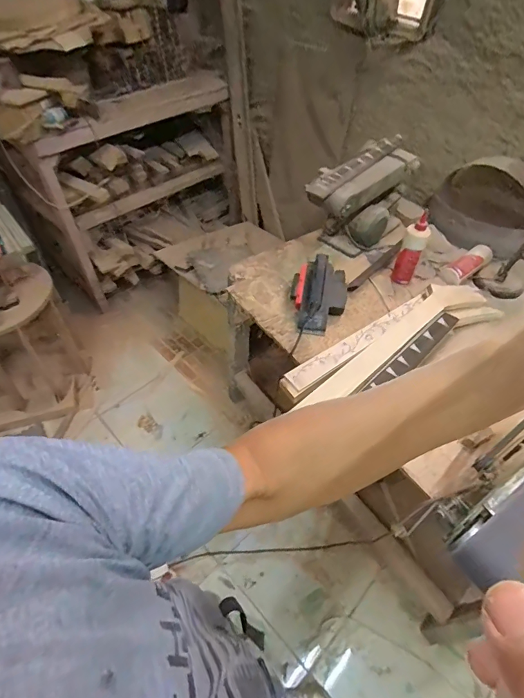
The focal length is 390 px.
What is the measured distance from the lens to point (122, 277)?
2072 mm

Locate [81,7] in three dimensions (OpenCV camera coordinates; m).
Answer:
(-0.614, -1.165, 1.325)

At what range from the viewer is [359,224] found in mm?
1245

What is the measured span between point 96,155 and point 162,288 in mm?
698

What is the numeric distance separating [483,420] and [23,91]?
1.552 m

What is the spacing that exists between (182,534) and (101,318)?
1929 mm

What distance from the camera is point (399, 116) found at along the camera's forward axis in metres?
1.529

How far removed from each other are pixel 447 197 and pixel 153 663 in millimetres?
1679

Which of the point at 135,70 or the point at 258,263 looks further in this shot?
the point at 135,70

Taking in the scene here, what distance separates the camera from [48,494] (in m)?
0.210

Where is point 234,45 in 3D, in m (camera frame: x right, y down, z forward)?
(-0.126, -1.369, 1.751)

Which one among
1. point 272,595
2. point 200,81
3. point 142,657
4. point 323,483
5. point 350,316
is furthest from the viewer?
point 200,81

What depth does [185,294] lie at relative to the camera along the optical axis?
2.004 m

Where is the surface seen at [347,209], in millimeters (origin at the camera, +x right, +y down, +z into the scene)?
(235, -384, 1071)

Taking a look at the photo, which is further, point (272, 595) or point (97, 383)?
point (97, 383)

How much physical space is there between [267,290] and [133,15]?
1.261m

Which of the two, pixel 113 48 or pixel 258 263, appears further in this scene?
pixel 113 48

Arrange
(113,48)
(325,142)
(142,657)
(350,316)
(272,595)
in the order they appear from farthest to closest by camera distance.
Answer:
(325,142) → (113,48) → (272,595) → (350,316) → (142,657)

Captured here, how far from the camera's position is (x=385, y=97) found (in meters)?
1.497

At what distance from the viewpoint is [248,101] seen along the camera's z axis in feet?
6.318

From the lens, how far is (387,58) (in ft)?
4.552

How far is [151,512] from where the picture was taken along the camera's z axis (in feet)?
0.831

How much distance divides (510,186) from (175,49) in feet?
4.704
